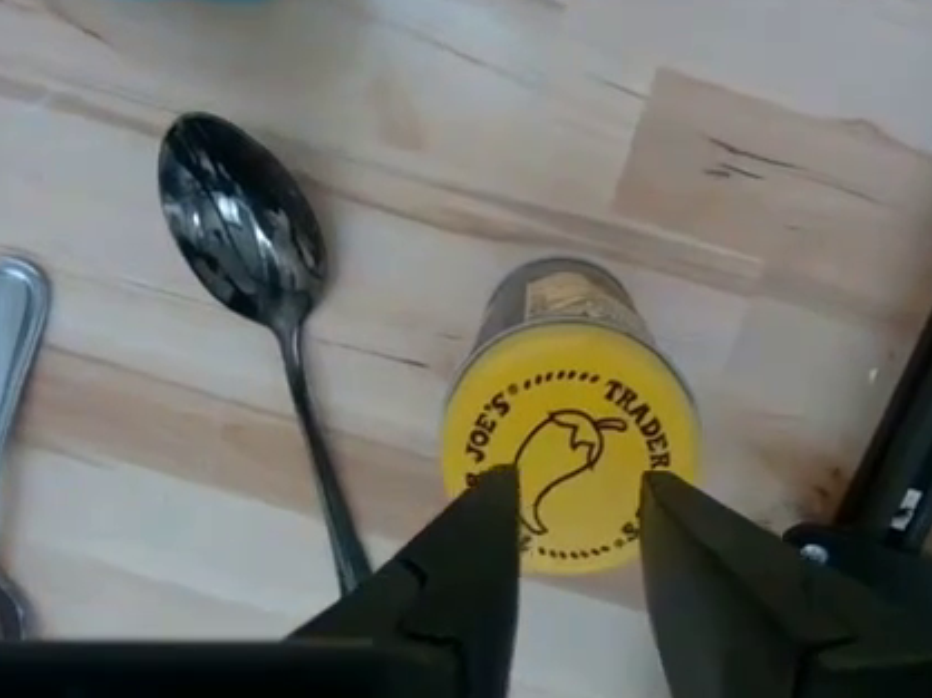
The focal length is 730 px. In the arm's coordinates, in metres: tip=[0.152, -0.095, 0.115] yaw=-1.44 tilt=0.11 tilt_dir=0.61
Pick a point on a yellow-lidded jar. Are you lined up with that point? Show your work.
Yellow-lidded jar: at (571, 444)
Spot straight below the gripper: (581, 445)
Offset right in the image ~ -0.002 m
Offset up in the image ~ 0.000 m
Image right, in the arm's axes = (cos(yaw), sin(yaw)) = (cos(-1.44), sin(-1.44)) = (0.130, -0.991)
Image up, in the arm's axes = (-sin(yaw), cos(yaw)) = (0.991, 0.130)
Move = offset right * image right + offset up * image up = -0.002 * (0.130, -0.991) + 0.000 * (0.991, 0.130) = (0.000, 0.002) m
Goal = tip + move = (0.152, -0.095) + (0.000, 0.002) = (0.152, -0.093) m
Distance to move = sqrt(0.000**2 + 0.002**2) = 0.002 m
Lined up (within 0.02 m)? 0.002 < 0.02, so yes
